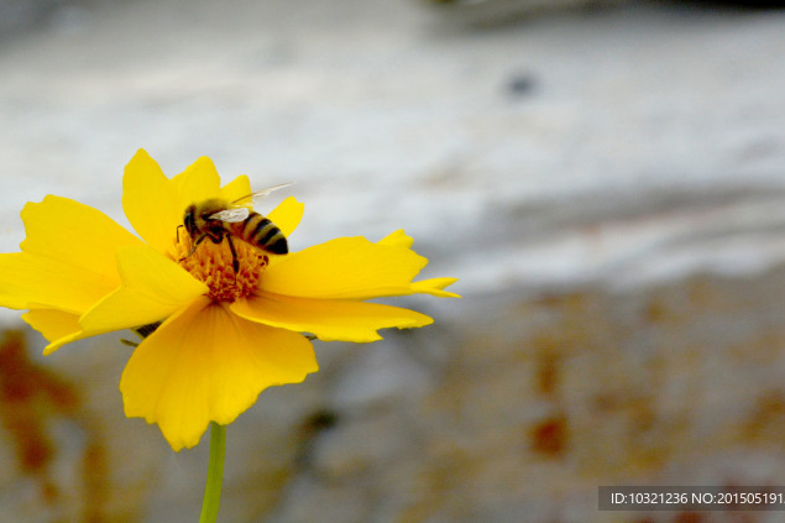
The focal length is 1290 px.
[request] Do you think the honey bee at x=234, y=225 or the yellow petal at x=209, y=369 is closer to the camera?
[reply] The yellow petal.
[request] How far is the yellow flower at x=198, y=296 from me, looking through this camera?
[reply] Roughly 12.5cm.
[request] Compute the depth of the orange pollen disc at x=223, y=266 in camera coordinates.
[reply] Roughly 14.1cm.
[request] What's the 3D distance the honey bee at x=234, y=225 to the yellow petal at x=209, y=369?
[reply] Roughly 2.5cm.
